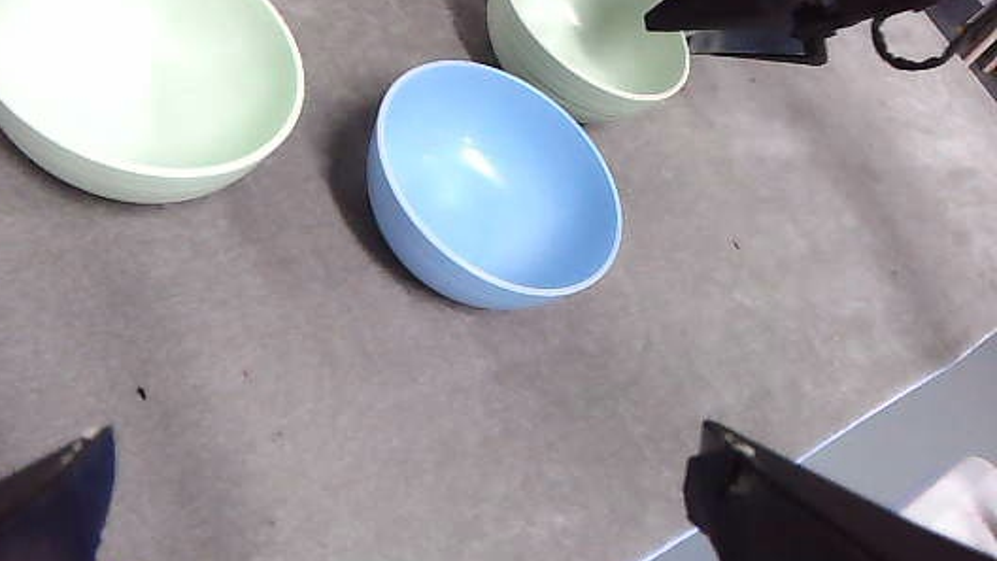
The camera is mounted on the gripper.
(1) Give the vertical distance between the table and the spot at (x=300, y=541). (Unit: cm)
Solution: 0.0 cm
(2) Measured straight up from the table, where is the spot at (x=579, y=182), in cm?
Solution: 3.9 cm
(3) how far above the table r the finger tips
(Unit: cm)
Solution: 21.1 cm
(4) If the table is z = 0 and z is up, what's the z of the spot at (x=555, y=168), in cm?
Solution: 3.2 cm
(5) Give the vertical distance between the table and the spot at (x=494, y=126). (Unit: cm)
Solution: 2.8 cm
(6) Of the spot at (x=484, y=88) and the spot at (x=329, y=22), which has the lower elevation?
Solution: the spot at (x=329, y=22)
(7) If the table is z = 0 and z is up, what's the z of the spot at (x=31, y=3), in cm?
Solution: 3.5 cm
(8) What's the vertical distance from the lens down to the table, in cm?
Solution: 32.4 cm
